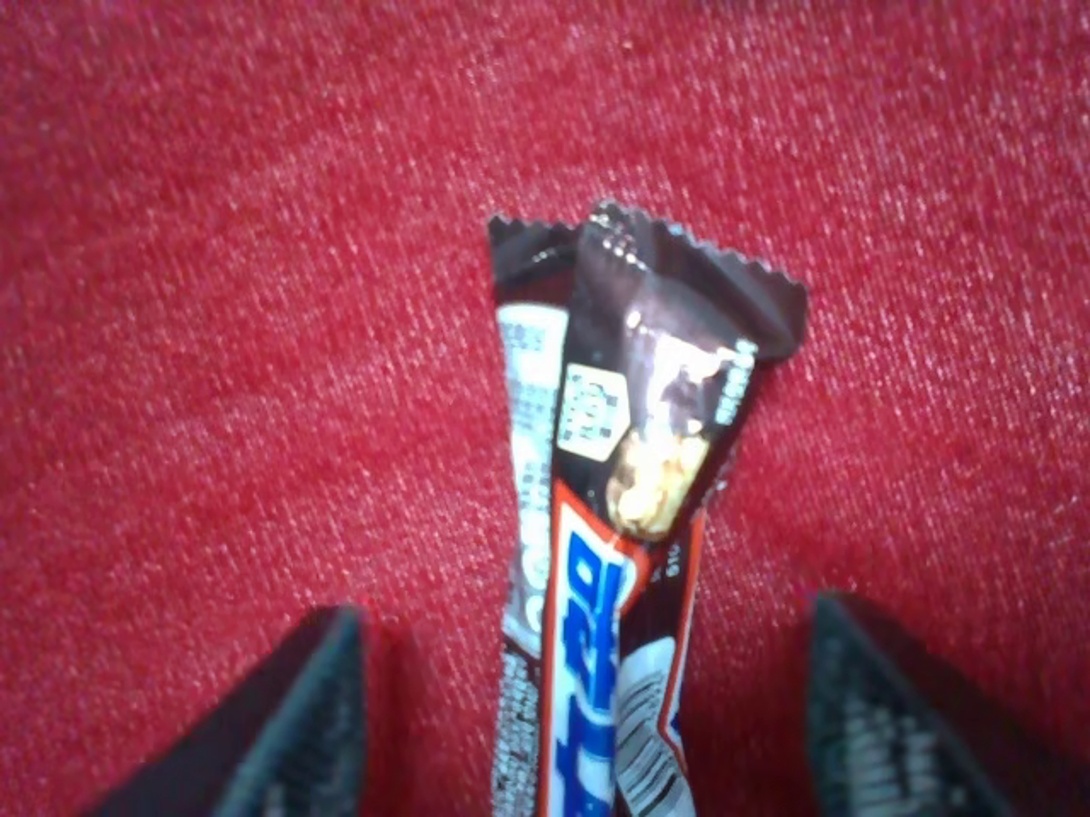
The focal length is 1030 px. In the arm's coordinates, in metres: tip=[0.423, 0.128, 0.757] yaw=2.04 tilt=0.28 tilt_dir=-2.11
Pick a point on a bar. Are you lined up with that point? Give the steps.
Bar: at (624, 564)
Where the gripper would land: (570, 666)
Offset right in the image ≈ 0.006 m
Offset up in the image ≈ 0.014 m
Image right, in the arm's axes = (cos(yaw), sin(yaw)) = (cos(2.04), sin(2.04)) = (-0.452, 0.892)
Image up, in the arm's axes = (-sin(yaw), cos(yaw)) = (-0.892, -0.452)
Move = offset right × image right + offset up × image up = 0.006 × (-0.452, 0.892) + 0.014 × (-0.892, -0.452) = (-0.015, -0.001) m
Goal = tip + move = (0.423, 0.128) + (-0.015, -0.001) = (0.408, 0.127) m
Length of the move = √((-0.015)² + (-0.001)²) = 0.015 m
Lined up (within 0.02 m)? 0.015 < 0.02, so yes
